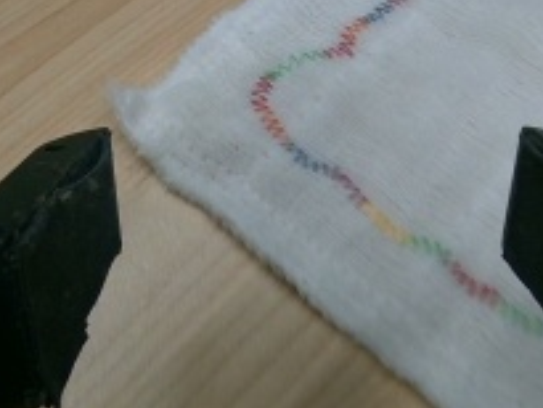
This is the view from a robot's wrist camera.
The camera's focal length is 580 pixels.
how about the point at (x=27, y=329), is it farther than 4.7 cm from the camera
yes
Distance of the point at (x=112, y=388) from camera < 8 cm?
no
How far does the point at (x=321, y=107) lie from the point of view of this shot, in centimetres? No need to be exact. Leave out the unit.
16
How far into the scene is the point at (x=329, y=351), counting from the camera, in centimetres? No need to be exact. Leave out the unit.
13
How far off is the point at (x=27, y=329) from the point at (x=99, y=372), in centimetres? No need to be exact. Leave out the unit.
6
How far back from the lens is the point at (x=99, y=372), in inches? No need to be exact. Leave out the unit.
5
